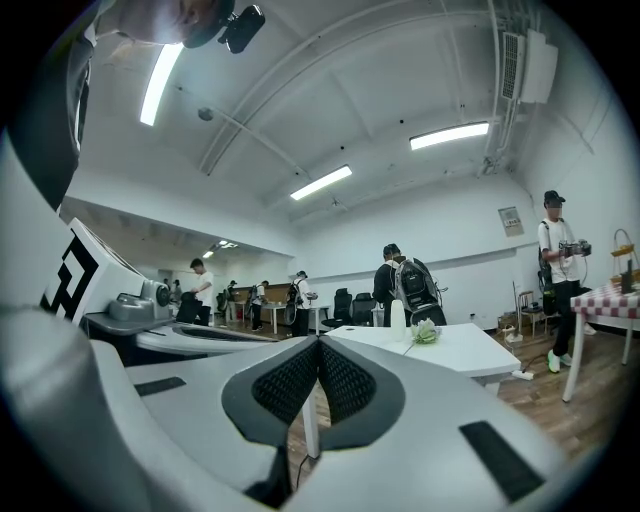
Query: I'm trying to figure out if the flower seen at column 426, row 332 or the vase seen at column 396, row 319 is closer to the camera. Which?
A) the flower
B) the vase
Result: A
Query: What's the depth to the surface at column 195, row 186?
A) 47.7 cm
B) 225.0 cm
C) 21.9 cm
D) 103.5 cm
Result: B
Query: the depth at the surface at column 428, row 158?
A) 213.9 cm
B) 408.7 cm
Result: A
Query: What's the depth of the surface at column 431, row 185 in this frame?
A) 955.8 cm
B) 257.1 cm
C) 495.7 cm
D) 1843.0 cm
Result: B
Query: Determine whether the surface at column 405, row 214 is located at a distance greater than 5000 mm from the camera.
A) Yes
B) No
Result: B
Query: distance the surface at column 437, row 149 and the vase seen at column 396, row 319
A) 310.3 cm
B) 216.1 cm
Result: A
